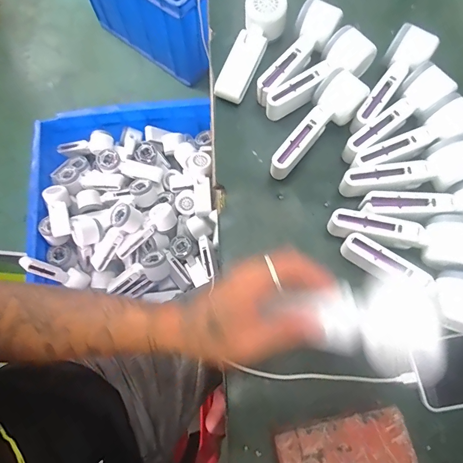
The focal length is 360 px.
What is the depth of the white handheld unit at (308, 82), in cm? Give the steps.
Edges: (274, 121), (366, 37)
True size ≈ 16.8 cm
Size in the image = √((366 - 274)² + (121 - 37)²) = 125 px
Depth = focal length · true size / size in the image = 360 · 16.8 / 125 = 48.4 cm
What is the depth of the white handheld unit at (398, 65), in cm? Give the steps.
Edges: (418, 27), (353, 133)
True size ≈ 16.4 cm
Size in the image = √((418 - 353)² + (133 - 27)²) = 124 px
Depth = focal length · true size / size in the image = 360 · 16.4 / 124 = 47.6 cm
